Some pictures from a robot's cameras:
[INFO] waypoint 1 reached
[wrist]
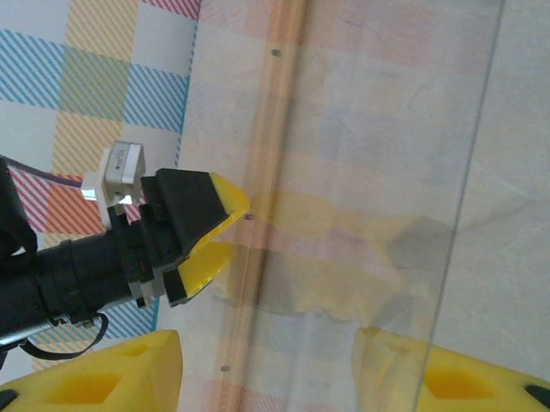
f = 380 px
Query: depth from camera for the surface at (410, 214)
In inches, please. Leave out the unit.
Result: 7.7
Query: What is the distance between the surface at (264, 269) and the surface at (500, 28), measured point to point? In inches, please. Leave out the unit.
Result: 8.6
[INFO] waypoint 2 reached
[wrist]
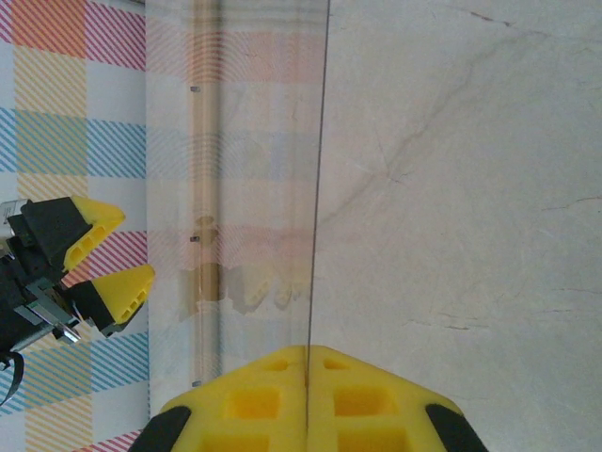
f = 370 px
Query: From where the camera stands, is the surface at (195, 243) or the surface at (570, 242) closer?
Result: surface at (570, 242)
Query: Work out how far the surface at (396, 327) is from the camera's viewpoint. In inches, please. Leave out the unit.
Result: 6.6
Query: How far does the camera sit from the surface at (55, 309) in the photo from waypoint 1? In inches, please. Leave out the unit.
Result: 9.7
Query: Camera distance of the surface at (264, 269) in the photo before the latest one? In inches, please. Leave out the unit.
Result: 12.2
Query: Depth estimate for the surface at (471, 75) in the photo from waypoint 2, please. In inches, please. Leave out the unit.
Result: 5.3
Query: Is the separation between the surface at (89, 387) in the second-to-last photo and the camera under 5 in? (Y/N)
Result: Y
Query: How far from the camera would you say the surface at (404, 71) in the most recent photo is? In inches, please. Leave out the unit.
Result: 6.3
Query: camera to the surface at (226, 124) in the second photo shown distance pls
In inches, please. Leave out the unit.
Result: 12.3
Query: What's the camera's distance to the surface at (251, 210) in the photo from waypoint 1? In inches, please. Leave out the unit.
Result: 11.5
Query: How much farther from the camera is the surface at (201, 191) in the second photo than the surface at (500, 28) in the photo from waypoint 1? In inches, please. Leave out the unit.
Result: 5.9
